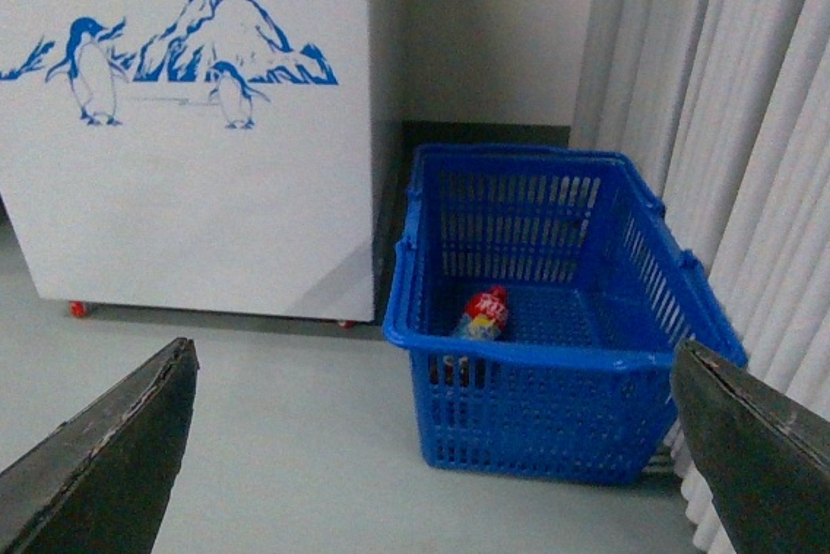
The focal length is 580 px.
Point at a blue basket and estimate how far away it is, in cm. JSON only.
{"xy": [575, 297], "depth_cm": 95.0}
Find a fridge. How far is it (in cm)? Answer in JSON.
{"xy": [171, 44], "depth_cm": 66.3}
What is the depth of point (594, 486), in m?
0.717
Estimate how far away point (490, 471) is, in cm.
70.6
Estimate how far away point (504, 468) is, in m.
0.694
